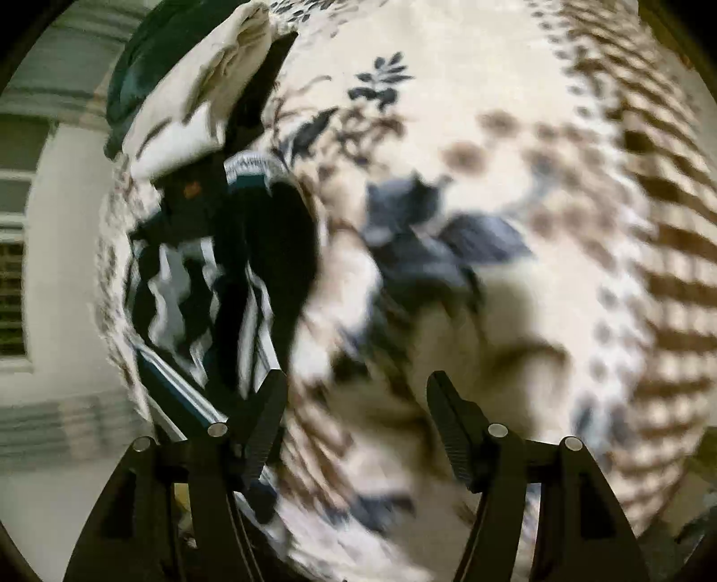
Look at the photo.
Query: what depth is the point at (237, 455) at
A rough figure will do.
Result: 0.06 metres
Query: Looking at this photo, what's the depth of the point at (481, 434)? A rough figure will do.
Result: 0.07 metres
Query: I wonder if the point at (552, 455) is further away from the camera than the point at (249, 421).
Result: No
